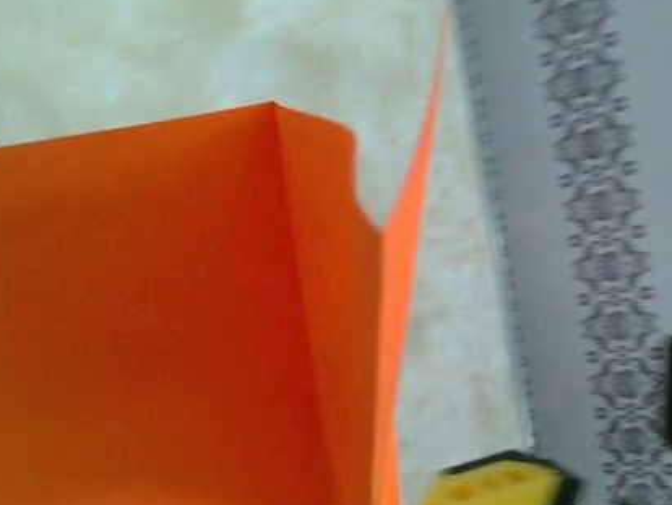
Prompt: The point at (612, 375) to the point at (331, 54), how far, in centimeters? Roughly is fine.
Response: 44 cm

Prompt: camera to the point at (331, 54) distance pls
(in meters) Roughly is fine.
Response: 0.39 m

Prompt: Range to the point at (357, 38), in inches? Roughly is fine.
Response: 16 in

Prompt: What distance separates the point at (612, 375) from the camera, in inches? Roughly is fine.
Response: 25 in

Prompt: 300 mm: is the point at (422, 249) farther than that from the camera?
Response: Yes

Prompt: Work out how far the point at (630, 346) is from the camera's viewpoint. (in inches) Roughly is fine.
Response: 24 in

